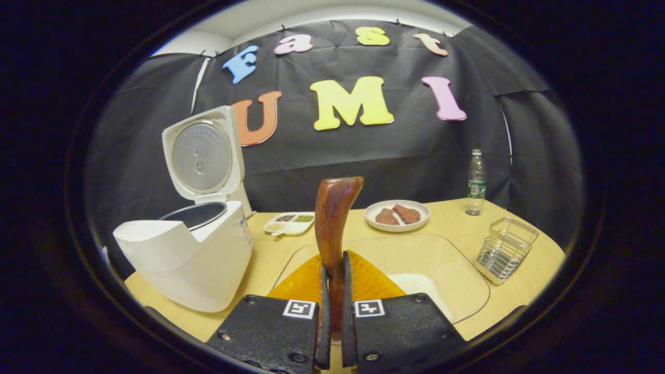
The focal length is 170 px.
- Would you say pixel (313, 168) or pixel (400, 226) is farther from the camera? Use a full sentence.
- Between pixel (313, 168) and pixel (400, 226), the greater distance from the camera belongs to pixel (313, 168).
- What's the distance from my viewpoint to pixel (358, 282)? Tell me briefly.
- The camera's distance to pixel (358, 282) comes out to 0.092m.
- Measure pixel (297, 80) to pixel (400, 226), straight line. Tell me briefly.
- Going straight from pixel (297, 80) to pixel (400, 226) covers 0.840m.
- the depth at pixel (297, 80)? Tell me briefly.
- From the viewpoint of this photo, pixel (297, 80) is 0.635m away.
- Of pixel (314, 291) and pixel (307, 200), which has the smaller depth? Use a full sentence.
- Measured from the camera, the closer of pixel (314, 291) and pixel (307, 200) is pixel (314, 291).
- How far is pixel (454, 242) from me, looking through this camera? Tell me briefly.
- The estimated depth of pixel (454, 242) from the camera is 0.307m.
